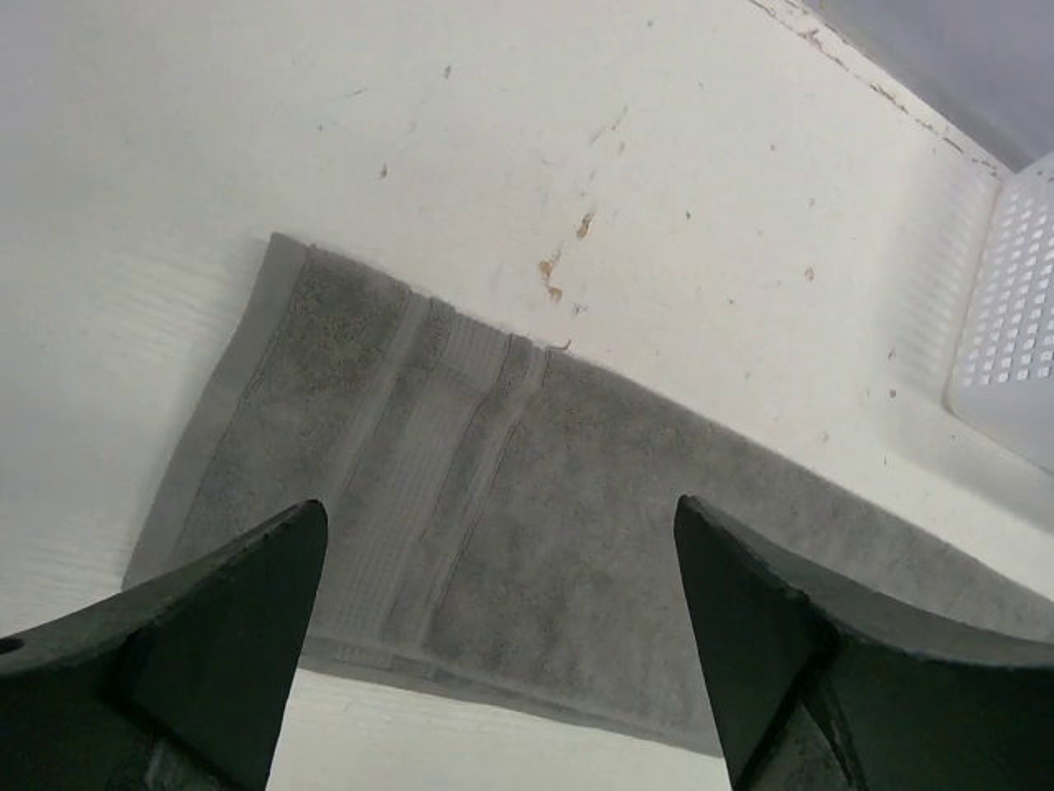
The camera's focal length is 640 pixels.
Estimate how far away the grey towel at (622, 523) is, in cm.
34.4
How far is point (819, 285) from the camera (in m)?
0.410
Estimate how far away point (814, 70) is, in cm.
40.9
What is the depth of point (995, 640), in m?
0.070
